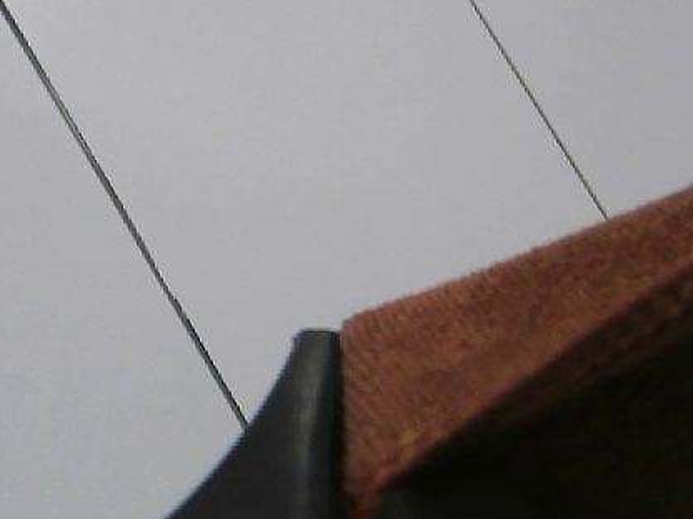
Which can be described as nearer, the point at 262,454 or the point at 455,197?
the point at 262,454

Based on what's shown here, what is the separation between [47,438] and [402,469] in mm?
469

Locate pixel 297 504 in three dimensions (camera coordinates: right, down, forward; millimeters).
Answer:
(-4, 22, 76)

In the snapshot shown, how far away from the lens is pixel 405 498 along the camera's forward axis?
78mm

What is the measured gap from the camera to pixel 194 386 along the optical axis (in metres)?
0.53

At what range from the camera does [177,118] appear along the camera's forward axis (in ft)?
1.75

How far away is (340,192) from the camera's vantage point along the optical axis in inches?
22.13

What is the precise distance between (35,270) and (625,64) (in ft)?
1.49

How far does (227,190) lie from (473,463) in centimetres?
47.1

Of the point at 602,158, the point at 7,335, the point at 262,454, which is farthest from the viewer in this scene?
the point at 602,158

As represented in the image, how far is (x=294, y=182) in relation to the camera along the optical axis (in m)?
0.55

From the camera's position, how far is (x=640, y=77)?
631 millimetres

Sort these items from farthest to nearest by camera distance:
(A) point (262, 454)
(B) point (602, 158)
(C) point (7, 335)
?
(B) point (602, 158), (C) point (7, 335), (A) point (262, 454)

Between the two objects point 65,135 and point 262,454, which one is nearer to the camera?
point 262,454

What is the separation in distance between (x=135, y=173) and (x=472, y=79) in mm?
248

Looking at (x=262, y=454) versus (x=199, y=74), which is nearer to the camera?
(x=262, y=454)

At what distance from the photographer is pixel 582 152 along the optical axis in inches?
24.30

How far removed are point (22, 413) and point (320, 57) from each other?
29.6 cm

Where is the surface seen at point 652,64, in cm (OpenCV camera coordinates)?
(23.9, -15.3, 63.5)

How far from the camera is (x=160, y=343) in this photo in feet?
1.72

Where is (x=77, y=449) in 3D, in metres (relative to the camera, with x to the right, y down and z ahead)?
(-0.161, 0.113, 0.509)

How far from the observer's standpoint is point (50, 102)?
0.52 m

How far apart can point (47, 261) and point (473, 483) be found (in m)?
0.47
